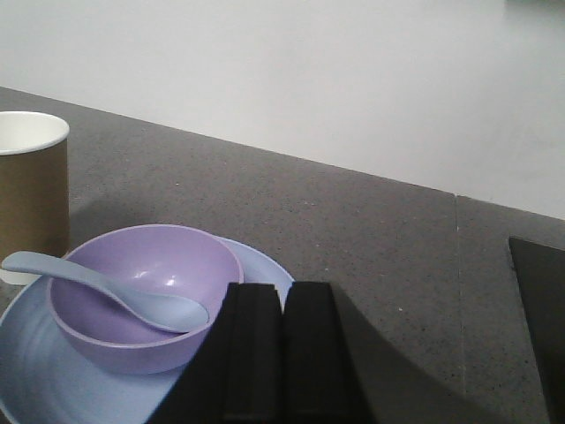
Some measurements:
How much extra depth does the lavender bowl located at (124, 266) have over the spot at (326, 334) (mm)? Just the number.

271

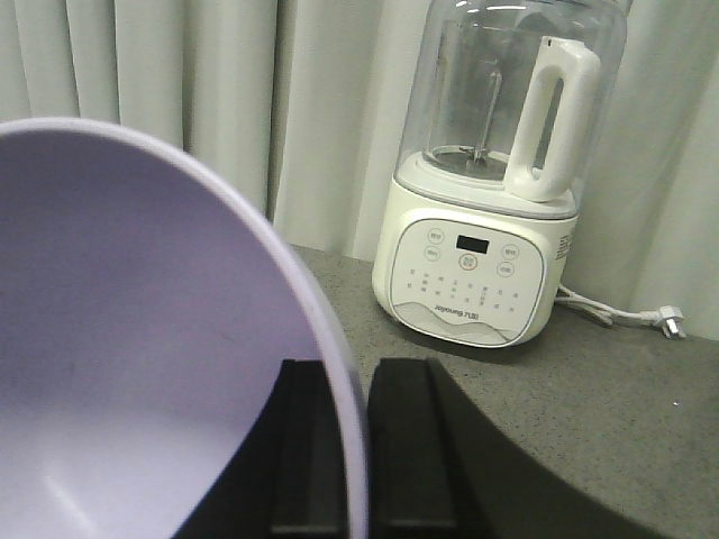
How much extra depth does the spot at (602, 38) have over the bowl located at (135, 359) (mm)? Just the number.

348

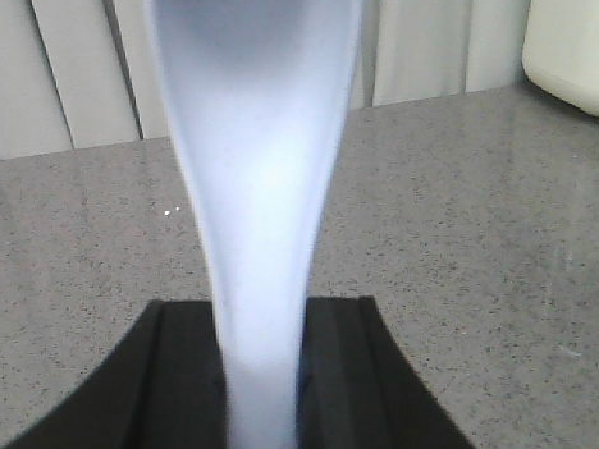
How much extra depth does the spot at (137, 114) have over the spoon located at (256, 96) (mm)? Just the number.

634

